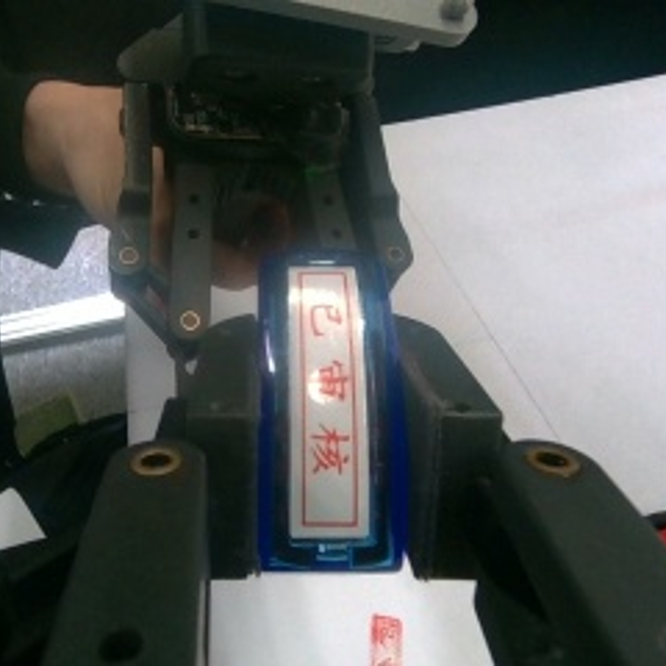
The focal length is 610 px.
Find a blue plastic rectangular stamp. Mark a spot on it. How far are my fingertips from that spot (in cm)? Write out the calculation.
Where the fingertips would meet: pixel (310, 367), depth: about 11.2 cm
Blue plastic rectangular stamp: pixel (331, 423), depth: about 8.1 cm
Forward = object depth - fingertip depth = 8.1 - 11.2 = -3.1 cm
Right of the fingertips: about 0.0 cm
Down from the fingertips: about 0.6 cm
Straight-line distance = sqrt(forward^2 + right^2 + down^2) = sqrt((-3.1)^2 + 0.0^2 + 0.6^2) = 3.2 cm
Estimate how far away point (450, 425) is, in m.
0.072
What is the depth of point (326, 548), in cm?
7.9
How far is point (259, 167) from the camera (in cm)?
17.0
